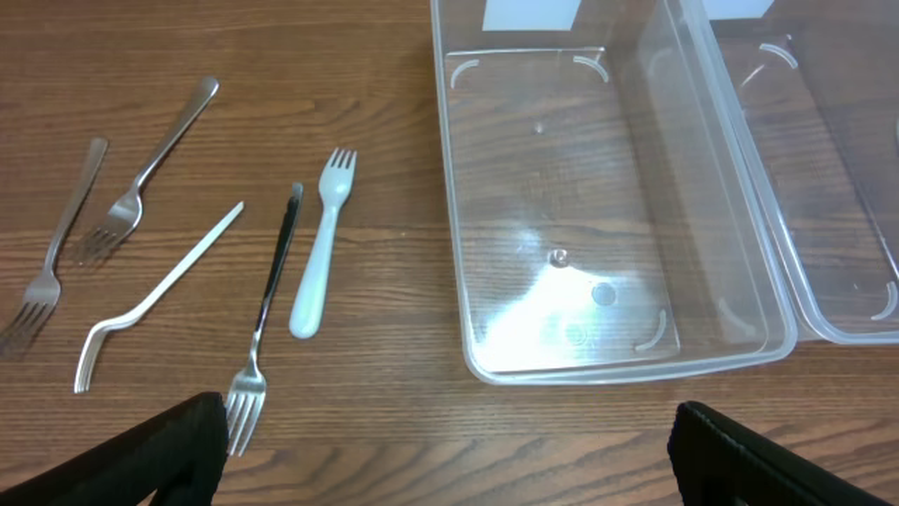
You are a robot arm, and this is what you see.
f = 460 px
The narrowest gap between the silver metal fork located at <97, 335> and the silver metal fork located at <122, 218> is 49 millimetres.
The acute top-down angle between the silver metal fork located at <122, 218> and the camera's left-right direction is 71 deg.
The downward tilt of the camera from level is 70 deg.
